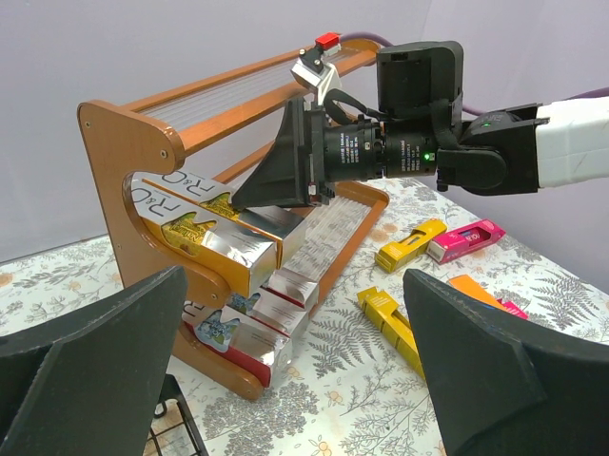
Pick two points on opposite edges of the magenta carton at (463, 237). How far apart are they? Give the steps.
Actual size: about 4.7 cm
Edge pixels: (460, 228), (469, 252)
Size in pixels = sqrt((469 - 460)^2 + (252 - 228)^2) = 26 px
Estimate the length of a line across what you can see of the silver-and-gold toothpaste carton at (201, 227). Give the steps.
Actual size: about 5.0 cm
Edge pixels: (187, 256), (209, 212)
Size in pixels = sqrt((209 - 187)^2 + (256 - 212)^2) = 49 px
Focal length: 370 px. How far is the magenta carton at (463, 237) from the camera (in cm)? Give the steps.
Depth = focal length * actual size / size in pixels = 370 * 4.7 / 26 = 66.9 cm
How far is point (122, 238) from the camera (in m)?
0.377
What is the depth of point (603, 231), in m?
0.646
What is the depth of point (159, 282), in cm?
12.3
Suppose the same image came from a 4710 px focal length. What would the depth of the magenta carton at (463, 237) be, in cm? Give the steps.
Depth = focal length * actual size / size in pixels = 4710 * 4.7 / 26 = 851.4 cm
